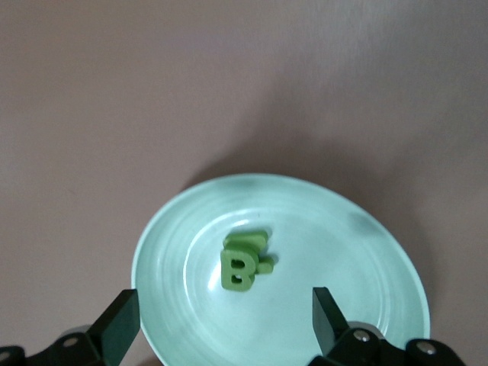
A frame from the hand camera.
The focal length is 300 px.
1. Which horizontal and vertical shift centers the end effector on the plate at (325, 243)?
A: left by 6.4 centimeters, up by 1.7 centimeters
B: right by 6.4 centimeters, up by 1.7 centimeters
B: right by 6.4 centimeters, up by 1.7 centimeters
2. From the camera, how far is the plate?
A: 10.6 centimeters
B: 19.4 centimeters
C: 3.2 centimeters
D: 5.9 centimeters
B: 19.4 centimeters
